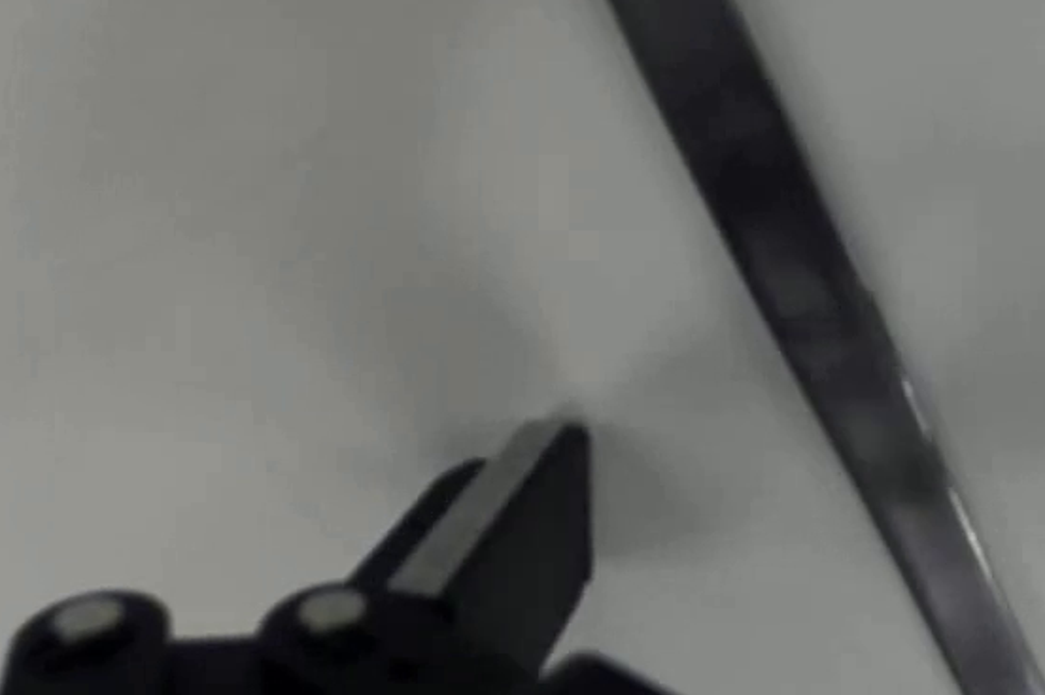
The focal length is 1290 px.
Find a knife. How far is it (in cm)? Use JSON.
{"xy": [754, 182], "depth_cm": 13.0}
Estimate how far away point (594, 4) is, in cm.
12.6
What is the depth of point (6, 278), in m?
0.145
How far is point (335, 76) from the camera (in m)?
0.131
